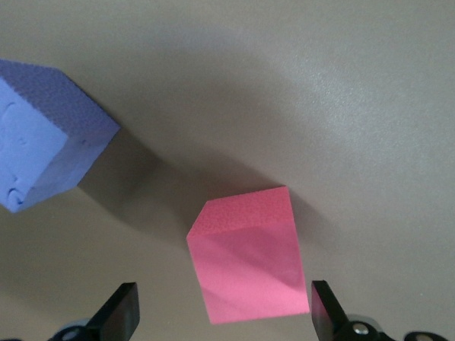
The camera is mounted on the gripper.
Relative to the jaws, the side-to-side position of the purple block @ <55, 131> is 0.09 meters left.
